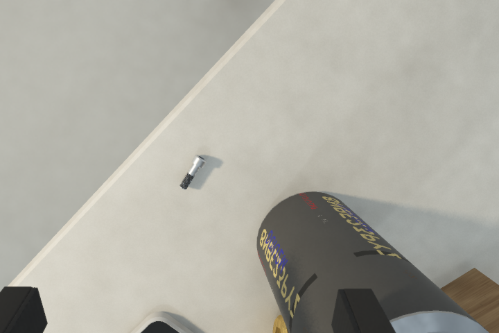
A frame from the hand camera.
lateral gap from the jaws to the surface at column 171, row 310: left: 24mm
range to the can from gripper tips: 74mm
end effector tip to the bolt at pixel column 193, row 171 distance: 105mm
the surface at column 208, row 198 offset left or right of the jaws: right: 2mm
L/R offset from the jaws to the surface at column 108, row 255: left: 60mm
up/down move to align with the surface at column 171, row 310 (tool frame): down: 103mm
